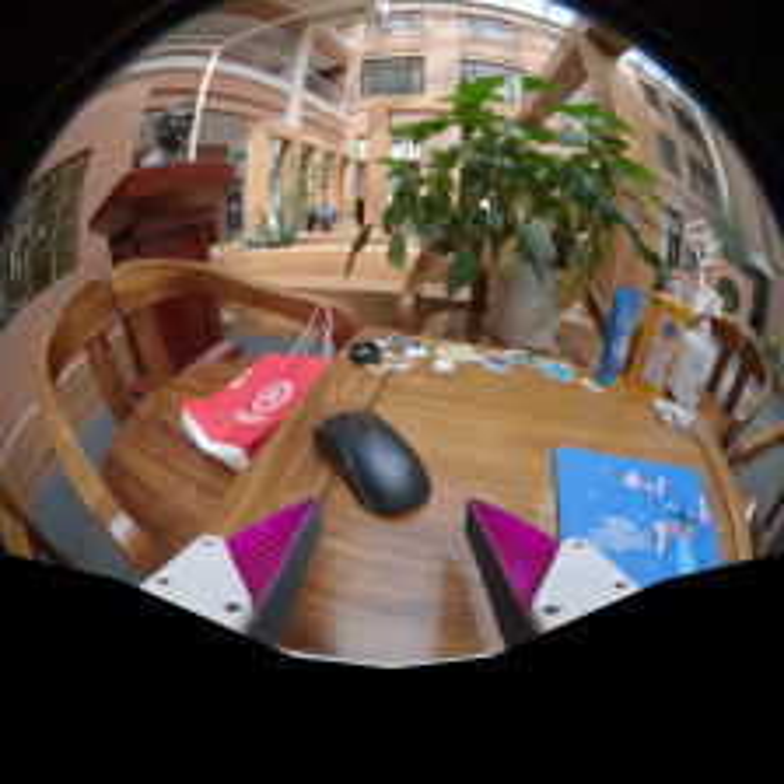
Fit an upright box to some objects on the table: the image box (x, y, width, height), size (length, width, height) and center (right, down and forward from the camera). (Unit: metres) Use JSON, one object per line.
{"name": "black computer mouse", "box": [312, 410, 118, 108], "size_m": [0.108, 0.053, 0.034], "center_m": [-0.018, 0.058, 0.251]}

